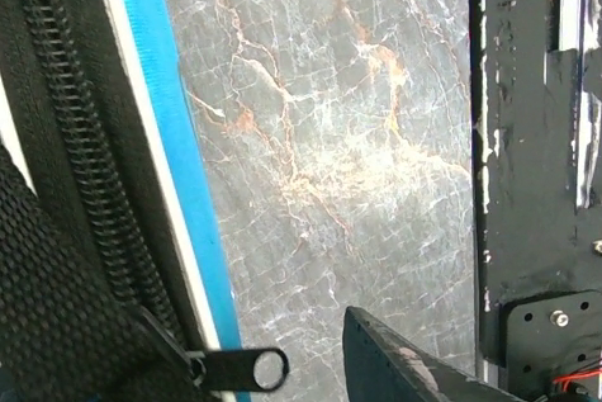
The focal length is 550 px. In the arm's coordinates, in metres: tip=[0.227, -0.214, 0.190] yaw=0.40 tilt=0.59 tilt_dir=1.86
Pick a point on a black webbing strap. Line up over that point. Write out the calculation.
Black webbing strap: at (3, 237)
Going straight down, the gripper lands at: (204, 193)
Error right in the picture ≈ -0.043 m
Error up in the picture ≈ 0.034 m (measured parallel to the ground, though from here the point appears below the landing spot)
Picture right, in the arm's axes = (cos(yaw), sin(yaw)) = (cos(0.40), sin(0.40)) = (0.921, 0.389)
Picture up, in the arm's axes = (-sin(yaw), cos(yaw)) = (-0.389, 0.921)
Move = error right · picture right + error up · picture up = -0.043 · (0.921, 0.389) + 0.034 · (-0.389, 0.921) = (-0.053, 0.015) m
Goal = tip + move = (0.227, -0.214) + (-0.053, 0.015) = (0.174, -0.199) m
Distance to move = √((-0.053)² + 0.015²) = 0.055 m
Lined up before the move (within 0.02 m)? 0.055 ≥ 0.02, so no
